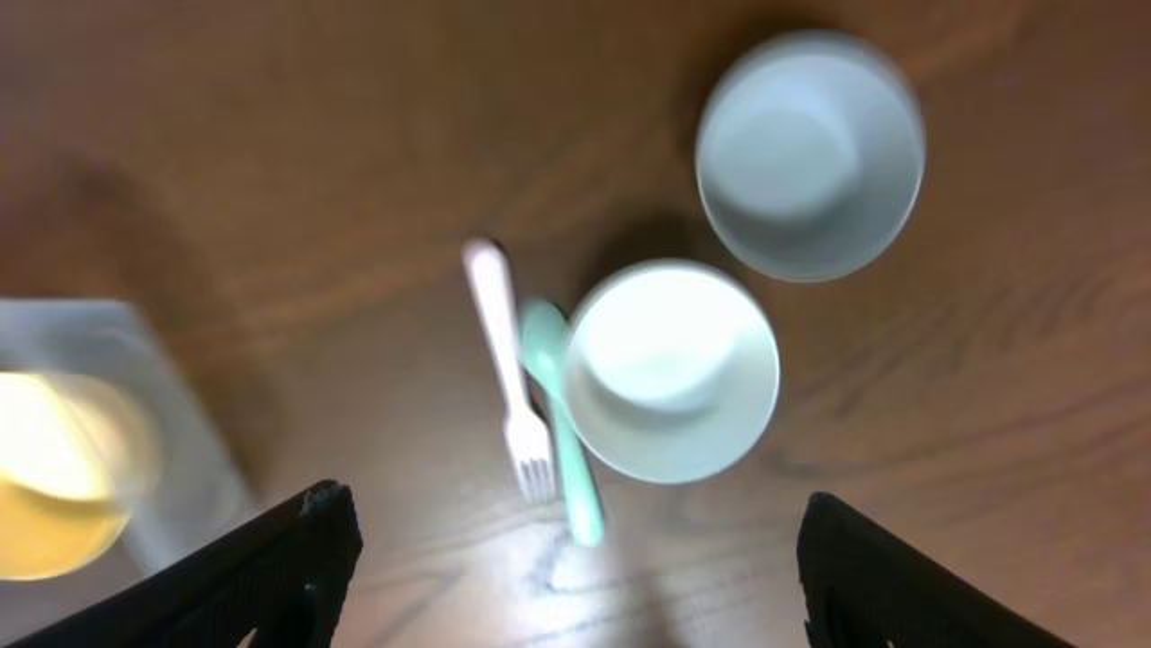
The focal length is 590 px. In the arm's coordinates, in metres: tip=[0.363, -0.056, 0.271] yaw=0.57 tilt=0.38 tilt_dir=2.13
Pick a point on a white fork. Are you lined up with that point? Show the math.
White fork: at (486, 261)
Going straight down, the gripper lands at: (570, 358)
Gap right in the image: about -0.051 m
Gap up in the image: about 0.058 m
Image right, in the arm's axes = (cos(yaw), sin(yaw)) = (cos(0.57), sin(0.57)) = (0.842, 0.540)
Image up, in the arm's axes = (-sin(yaw), cos(yaw)) = (-0.540, 0.842)
Move = gap right * image right + gap up * image up = -0.051 * (0.842, 0.540) + 0.058 * (-0.540, 0.842) = (-0.074, 0.021) m
New position = tip + move = (0.363, -0.056) + (-0.074, 0.021) = (0.289, -0.035) m
Distance to move = sqrt((-0.074)^2 + 0.021^2) = 0.077 m
Lined up (within 0.02 m)? 0.077 >= 0.02, so no
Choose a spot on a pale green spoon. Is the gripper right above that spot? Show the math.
Pale green spoon: at (542, 321)
Going straight down, the gripper lands at: (570, 358)
Gap right in the image: about -0.017 m
Gap up in the image: about 0.022 m
Image right, in the arm's axes = (cos(yaw), sin(yaw)) = (cos(0.57), sin(0.57)) = (0.842, 0.540)
Image up, in the arm's axes = (-sin(yaw), cos(yaw)) = (-0.540, 0.842)
Move = gap right * image right + gap up * image up = -0.017 * (0.842, 0.540) + 0.022 * (-0.540, 0.842) = (-0.026, 0.009) m
New position = tip + move = (0.363, -0.056) + (-0.026, 0.009) = (0.337, -0.047) m
Distance to move = sqrt((-0.026)^2 + 0.009^2) = 0.028 m
Lined up (within 0.02 m)? 0.028 >= 0.02, so no
